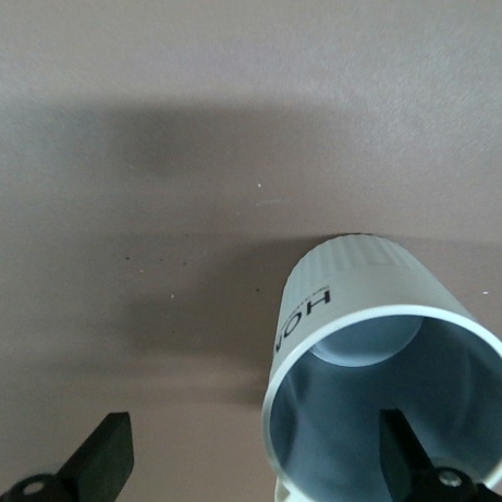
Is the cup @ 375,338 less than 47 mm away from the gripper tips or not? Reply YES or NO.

NO.

